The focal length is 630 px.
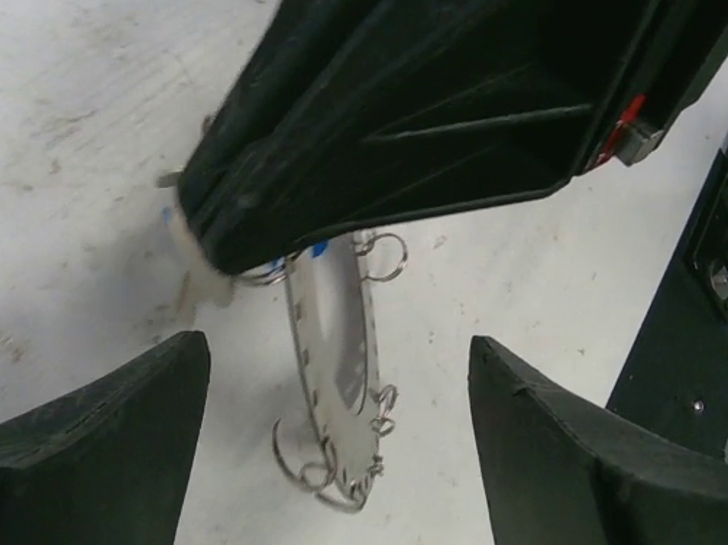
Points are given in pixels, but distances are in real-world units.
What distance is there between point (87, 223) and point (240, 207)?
5.05 inches

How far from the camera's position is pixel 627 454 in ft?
0.254

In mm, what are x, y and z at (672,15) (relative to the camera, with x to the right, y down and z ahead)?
(54, -45, 108)

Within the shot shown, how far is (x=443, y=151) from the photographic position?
0.419 feet

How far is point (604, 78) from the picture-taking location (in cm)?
11.7

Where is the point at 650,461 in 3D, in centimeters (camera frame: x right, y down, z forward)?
(3.4, 2.3, 7.5)

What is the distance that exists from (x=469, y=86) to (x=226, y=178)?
0.158 feet

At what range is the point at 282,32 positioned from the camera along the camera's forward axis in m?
0.111

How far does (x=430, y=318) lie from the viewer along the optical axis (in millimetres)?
304

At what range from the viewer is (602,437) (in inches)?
3.34

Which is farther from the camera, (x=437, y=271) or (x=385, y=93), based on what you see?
(x=437, y=271)

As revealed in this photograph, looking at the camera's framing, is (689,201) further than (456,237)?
Yes

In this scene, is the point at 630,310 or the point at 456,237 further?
the point at 630,310

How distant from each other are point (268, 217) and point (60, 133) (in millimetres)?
138

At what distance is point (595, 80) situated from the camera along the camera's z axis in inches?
4.64

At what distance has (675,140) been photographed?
0.490m

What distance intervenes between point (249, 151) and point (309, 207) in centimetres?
1.5
